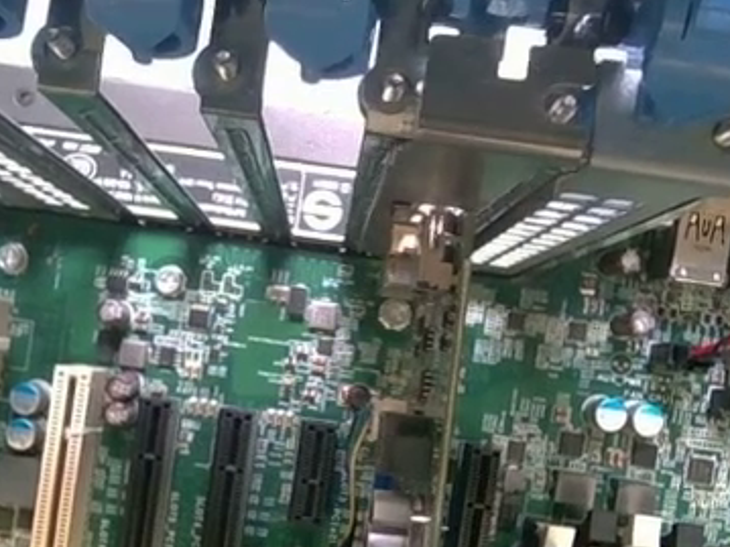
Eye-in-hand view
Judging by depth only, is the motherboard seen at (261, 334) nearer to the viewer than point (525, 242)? no
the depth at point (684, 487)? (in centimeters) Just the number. 20.7
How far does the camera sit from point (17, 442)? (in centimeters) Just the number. 19.3
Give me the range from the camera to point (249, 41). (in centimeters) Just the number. 10.0
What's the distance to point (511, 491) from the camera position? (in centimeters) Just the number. 20.4
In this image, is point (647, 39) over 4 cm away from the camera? yes
